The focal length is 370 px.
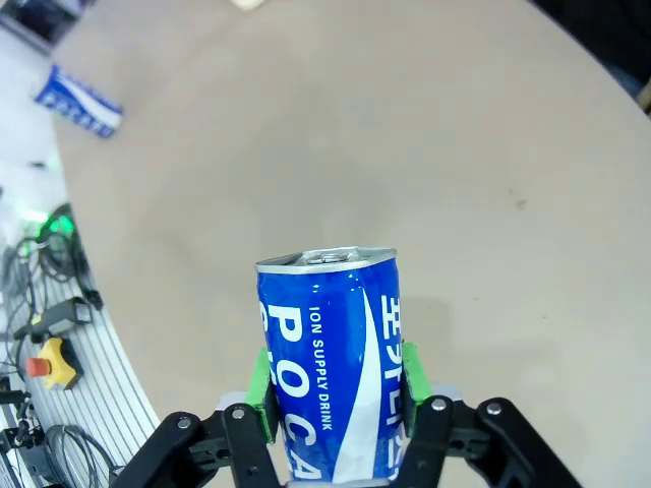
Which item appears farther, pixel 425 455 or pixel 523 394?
pixel 523 394

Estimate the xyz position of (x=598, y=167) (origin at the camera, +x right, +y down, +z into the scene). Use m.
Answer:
(0.242, -0.074, 0.264)

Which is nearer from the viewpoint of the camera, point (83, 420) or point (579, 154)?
point (579, 154)

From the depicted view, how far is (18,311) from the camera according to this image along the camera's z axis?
61.3 cm

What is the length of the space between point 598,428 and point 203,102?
520 millimetres

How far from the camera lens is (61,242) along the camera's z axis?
22.78 inches

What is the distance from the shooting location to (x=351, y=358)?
108 mm

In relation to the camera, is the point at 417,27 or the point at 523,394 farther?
the point at 417,27

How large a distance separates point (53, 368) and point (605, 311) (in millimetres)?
793

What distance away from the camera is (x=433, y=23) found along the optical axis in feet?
1.07

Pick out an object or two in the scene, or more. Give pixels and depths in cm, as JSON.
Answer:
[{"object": "can", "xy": [80, 101], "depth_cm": 35.8}]

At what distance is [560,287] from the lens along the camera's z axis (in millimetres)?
262

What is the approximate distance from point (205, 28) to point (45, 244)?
1.634 ft

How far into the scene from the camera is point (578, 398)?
0.794 ft

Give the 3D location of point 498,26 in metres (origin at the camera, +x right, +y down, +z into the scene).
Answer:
(0.178, -0.232, 0.307)

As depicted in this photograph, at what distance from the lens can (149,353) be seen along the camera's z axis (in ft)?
1.19

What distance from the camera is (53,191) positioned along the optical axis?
0.60 metres

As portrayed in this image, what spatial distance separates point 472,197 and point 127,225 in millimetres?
374
